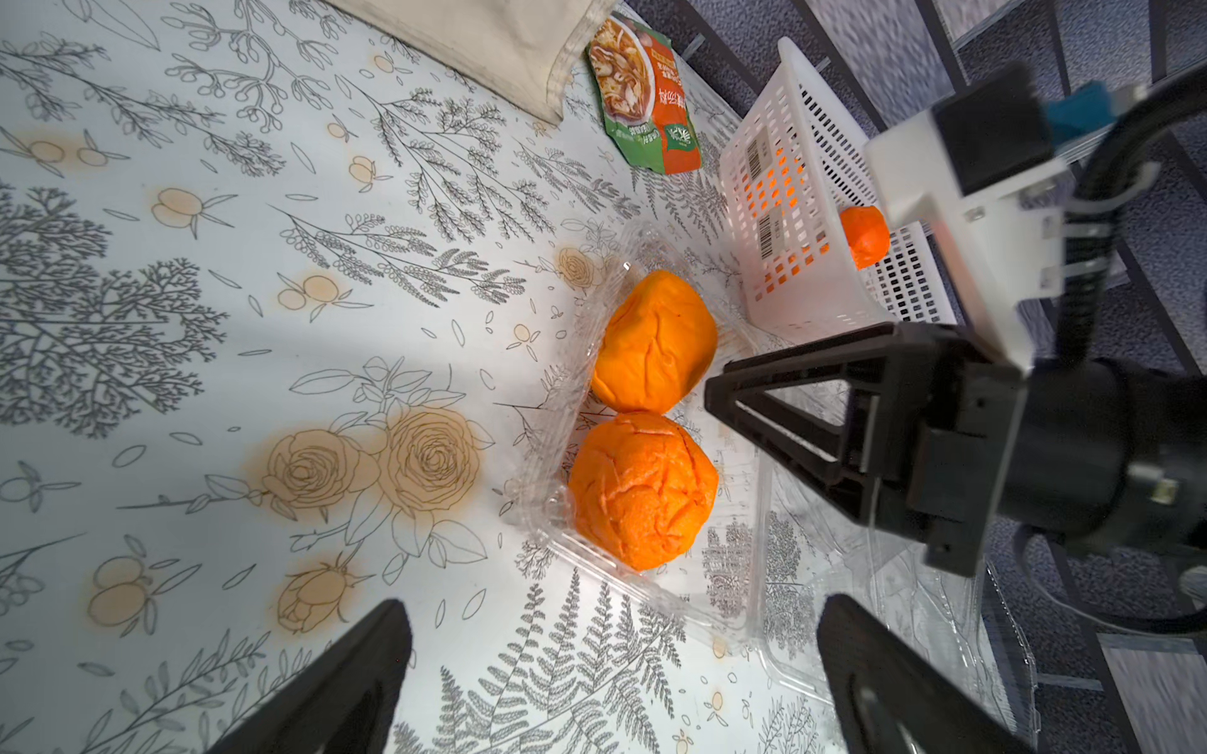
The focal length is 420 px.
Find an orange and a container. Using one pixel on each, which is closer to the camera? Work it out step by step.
Orange: pixel (643, 475), depth ≈ 17.9 cm
Container: pixel (701, 587), depth ≈ 25.4 cm
Compare the depths: 17.9 < 25.4
Closer: orange
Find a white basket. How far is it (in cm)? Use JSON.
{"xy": [794, 171], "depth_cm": 33.0}
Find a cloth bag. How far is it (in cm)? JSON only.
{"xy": [513, 43], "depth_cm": 26.3}
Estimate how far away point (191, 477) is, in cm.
12.9
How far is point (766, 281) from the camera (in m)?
0.360
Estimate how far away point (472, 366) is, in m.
0.201
